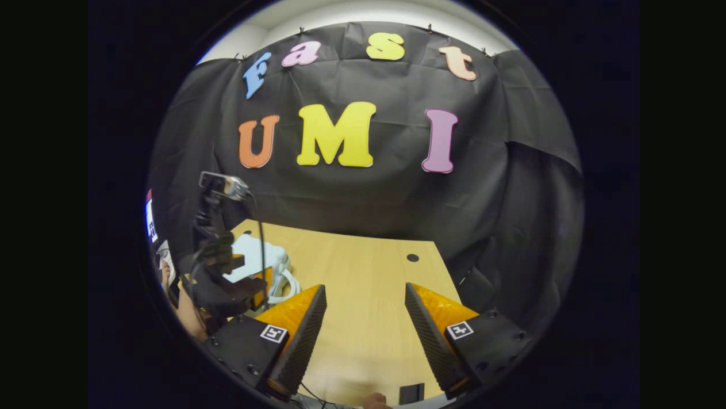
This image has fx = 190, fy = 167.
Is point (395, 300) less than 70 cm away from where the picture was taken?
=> Yep
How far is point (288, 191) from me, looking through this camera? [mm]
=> 857
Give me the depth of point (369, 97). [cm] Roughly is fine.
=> 65
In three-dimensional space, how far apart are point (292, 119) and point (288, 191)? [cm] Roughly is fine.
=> 41
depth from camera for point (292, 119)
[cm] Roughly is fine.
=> 74
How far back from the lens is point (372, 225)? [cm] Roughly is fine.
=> 86
